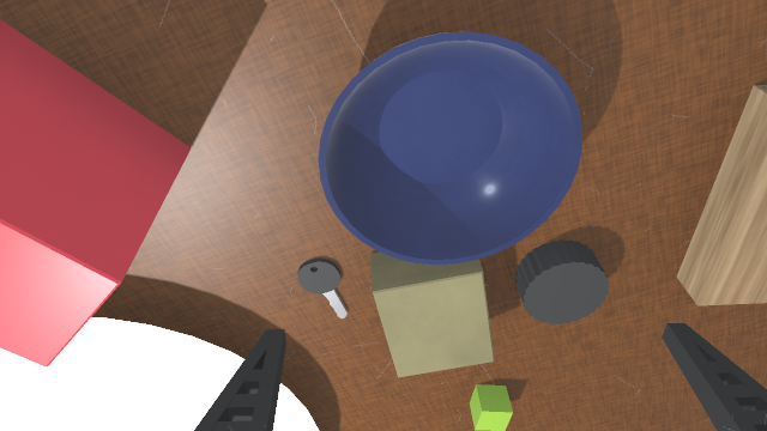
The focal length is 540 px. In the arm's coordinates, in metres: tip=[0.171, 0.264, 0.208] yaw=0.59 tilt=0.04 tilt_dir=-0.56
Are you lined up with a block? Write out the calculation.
Block: pixel (734, 220)
Going straight down, the gripper lands at: (423, 114)
Gap right in the picture ≈ 0.149 m
Gap up in the picture ≈ -0.049 m
Picture right, in the arm's axes = (cos(yaw), sin(yaw)) = (cos(0.59), sin(0.59)) = (0.831, 0.556)
Picture up, in the arm's axes = (-sin(yaw), cos(yaw)) = (-0.556, 0.831)
Move = gap right × picture right + gap up × picture up = 0.149 × (0.831, 0.556) + (-0.049) × (-0.556, 0.831) = (0.151, 0.042) m
Goal = tip + move = (0.171, 0.264) + (0.151, 0.042) = (0.322, 0.306) m
Distance to move = √(0.151² + 0.042²) = 0.157 m
Lined up (within 0.02 m)? 0.157 ≥ 0.02, so no
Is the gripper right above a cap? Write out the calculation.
Cap: pixel (561, 281)
Going straight down, the gripper lands at: (423, 114)
Gap right in the picture ≈ 0.075 m
Gap up in the picture ≈ -0.090 m
Picture right, in the arm's axes = (cos(yaw), sin(yaw)) = (cos(0.59), sin(0.59)) = (0.831, 0.556)
Picture up, in the arm's axes = (-sin(yaw), cos(yaw)) = (-0.556, 0.831)
Move = gap right × picture right + gap up × picture up = 0.075 × (0.831, 0.556) + (-0.090) × (-0.556, 0.831) = (0.112, -0.033) m
Goal = tip + move = (0.171, 0.264) + (0.112, -0.033) = (0.283, 0.231) m
Distance to move = √(0.112² + (-0.033)²) = 0.117 m
Lined up (within 0.02 m)? 0.117 ≥ 0.02, so no
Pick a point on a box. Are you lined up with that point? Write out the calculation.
Box: pixel (432, 314)
Going straight down, the gripper lands at: (423, 114)
Gap right in the picture ≈ 0.006 m
Gap up in the picture ≈ -0.098 m
Picture right, in the arm's axes = (cos(yaw), sin(yaw)) = (cos(0.59), sin(0.59)) = (0.831, 0.556)
Picture up, in the arm's axes = (-sin(yaw), cos(yaw)) = (-0.556, 0.831)
Move = gap right × picture right + gap up × picture up = 0.006 × (0.831, 0.556) + (-0.098) × (-0.556, 0.831) = (0.059, -0.078) m
Goal = tip + move = (0.171, 0.264) + (0.059, -0.078) = (0.230, 0.186) m
Distance to move = √(0.059² + (-0.078)²) = 0.098 m
Lined up (within 0.02 m)? 0.098 ≥ 0.02, so no
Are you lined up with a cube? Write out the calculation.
Cube: pixel (490, 407)
Going straight down, the gripper lands at: (423, 114)
Gap right in the picture ≈ 0.050 m
Gap up in the picture ≈ -0.196 m
Picture right, in the arm's axes = (cos(yaw), sin(yaw)) = (cos(0.59), sin(0.59)) = (0.831, 0.556)
Picture up, in the arm's axes = (-sin(yaw), cos(yaw)) = (-0.556, 0.831)
Move = gap right × picture right + gap up × picture up = 0.050 × (0.831, 0.556) + (-0.196) × (-0.556, 0.831) = (0.151, -0.135) m
Goal = tip + move = (0.171, 0.264) + (0.151, -0.135) = (0.322, 0.129) m
Distance to move = √(0.151² + (-0.135)²) = 0.203 m
Lined up (within 0.02 m)? 0.203 ≥ 0.02, so no
